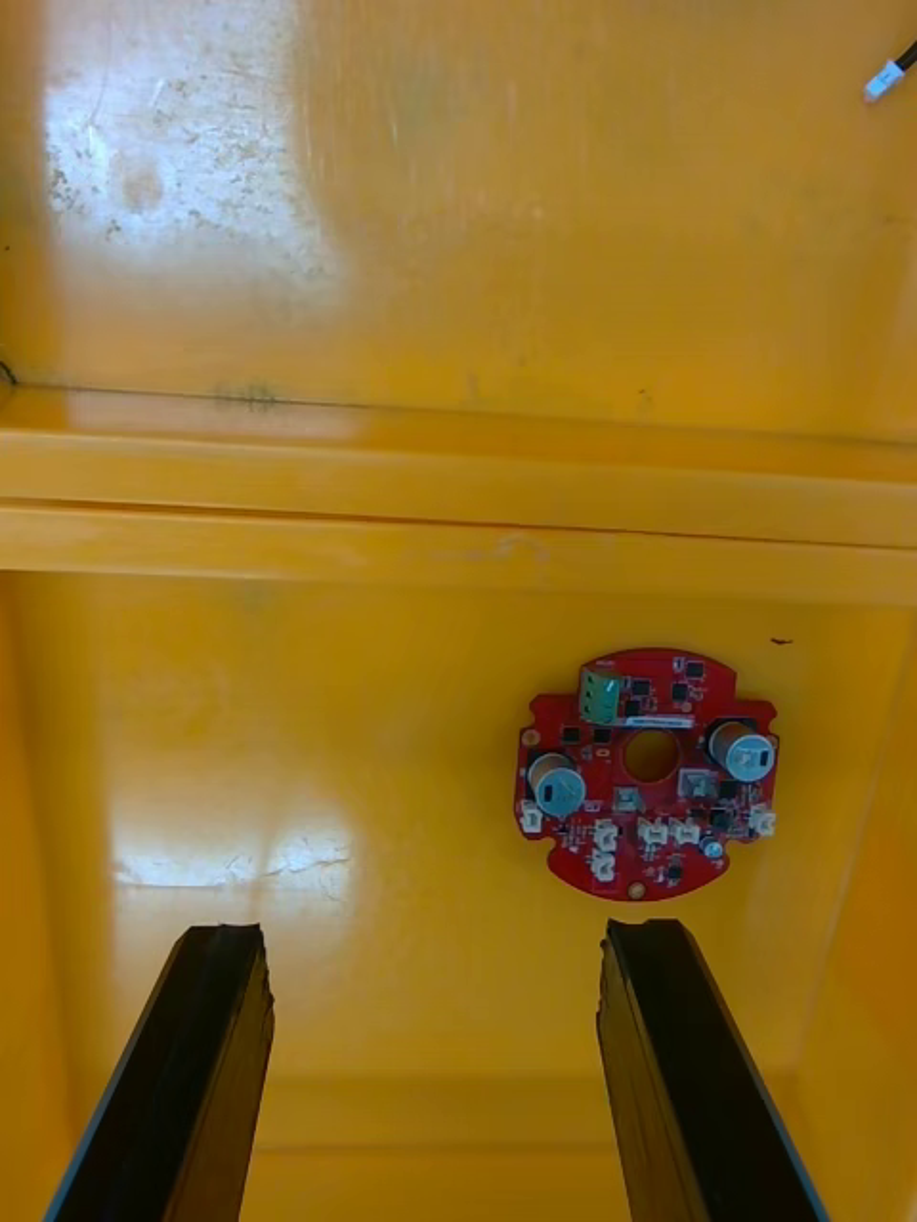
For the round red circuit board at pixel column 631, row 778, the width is 9 centimetres.
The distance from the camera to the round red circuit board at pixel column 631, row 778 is 26 centimetres.
